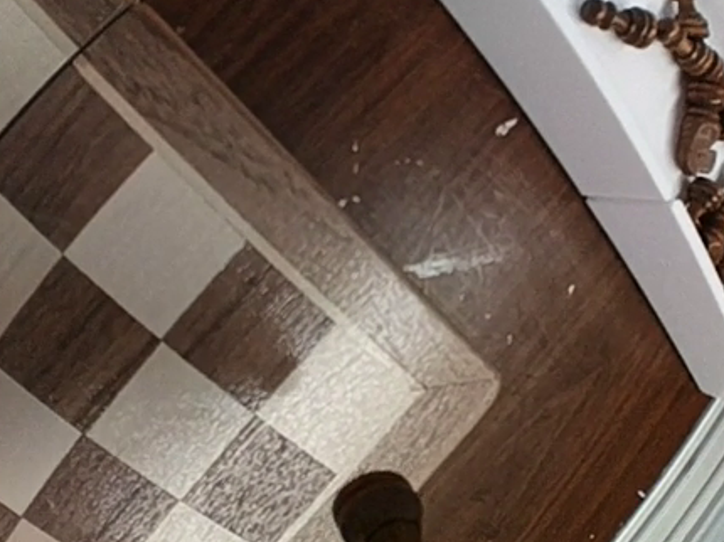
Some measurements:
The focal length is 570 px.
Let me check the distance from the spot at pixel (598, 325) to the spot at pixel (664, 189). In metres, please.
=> About 0.07 metres apart.
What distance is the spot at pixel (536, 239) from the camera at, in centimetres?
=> It's roughly 19 centimetres from the lens.
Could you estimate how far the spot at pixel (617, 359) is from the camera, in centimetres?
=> Approximately 21 centimetres.
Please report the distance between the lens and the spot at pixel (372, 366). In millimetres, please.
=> Looks like 145 millimetres.
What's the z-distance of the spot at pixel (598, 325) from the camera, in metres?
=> About 0.20 metres.
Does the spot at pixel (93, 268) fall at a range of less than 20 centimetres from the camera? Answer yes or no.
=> Yes
